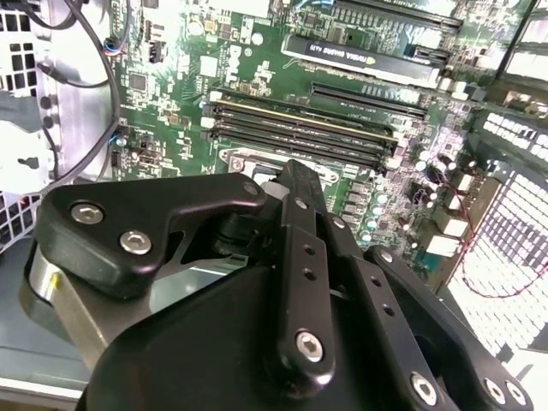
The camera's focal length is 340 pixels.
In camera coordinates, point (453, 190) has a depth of 28 cm.
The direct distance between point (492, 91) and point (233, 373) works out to 27 cm.
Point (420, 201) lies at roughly 30 cm from the camera.
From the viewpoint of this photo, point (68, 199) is 7 cm away.
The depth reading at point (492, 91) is 24 cm.
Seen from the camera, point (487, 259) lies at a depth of 25 cm.
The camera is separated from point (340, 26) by 24 cm.
